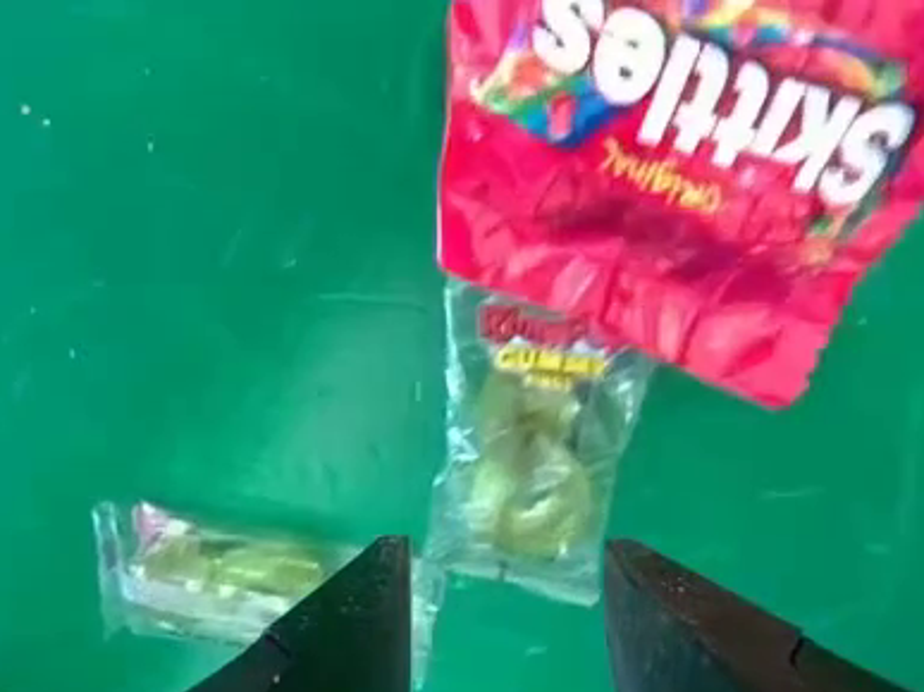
For the pale gummy packet at <521, 454>, the width is 34 millimeters.
